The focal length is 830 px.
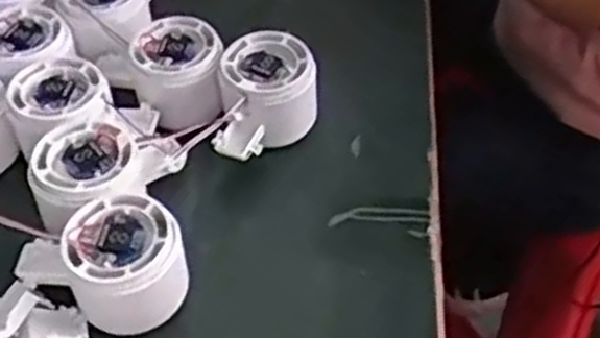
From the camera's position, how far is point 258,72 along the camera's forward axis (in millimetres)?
499

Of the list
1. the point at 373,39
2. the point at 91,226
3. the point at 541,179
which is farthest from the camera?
the point at 541,179

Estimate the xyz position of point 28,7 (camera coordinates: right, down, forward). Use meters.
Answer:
(-0.176, -0.105, 0.540)

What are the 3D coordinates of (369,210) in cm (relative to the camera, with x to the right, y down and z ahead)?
(4.1, 2.4, 48.6)

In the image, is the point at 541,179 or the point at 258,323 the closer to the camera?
the point at 258,323

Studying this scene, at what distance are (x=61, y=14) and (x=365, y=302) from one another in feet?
0.90

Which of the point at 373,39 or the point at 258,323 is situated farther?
the point at 373,39

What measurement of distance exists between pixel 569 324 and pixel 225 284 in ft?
2.34

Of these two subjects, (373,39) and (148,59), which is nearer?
(148,59)

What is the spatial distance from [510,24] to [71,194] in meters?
0.45

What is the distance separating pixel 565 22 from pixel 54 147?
44.5 cm

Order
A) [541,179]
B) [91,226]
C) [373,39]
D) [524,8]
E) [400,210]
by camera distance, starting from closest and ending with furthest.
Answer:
[91,226] < [400,210] < [373,39] < [524,8] < [541,179]

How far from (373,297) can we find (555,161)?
412mm

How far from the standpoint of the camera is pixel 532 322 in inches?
41.69

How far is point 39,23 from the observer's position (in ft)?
1.75

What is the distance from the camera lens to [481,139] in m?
0.80

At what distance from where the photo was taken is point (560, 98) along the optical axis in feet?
2.45

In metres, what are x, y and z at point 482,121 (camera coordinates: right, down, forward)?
(0.176, -0.046, 0.788)

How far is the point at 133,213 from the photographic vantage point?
0.43 meters

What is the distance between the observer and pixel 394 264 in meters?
0.46

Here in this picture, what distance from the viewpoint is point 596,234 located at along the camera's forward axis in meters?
0.84

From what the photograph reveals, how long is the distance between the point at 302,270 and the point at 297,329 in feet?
0.12

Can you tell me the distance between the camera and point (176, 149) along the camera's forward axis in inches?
19.43
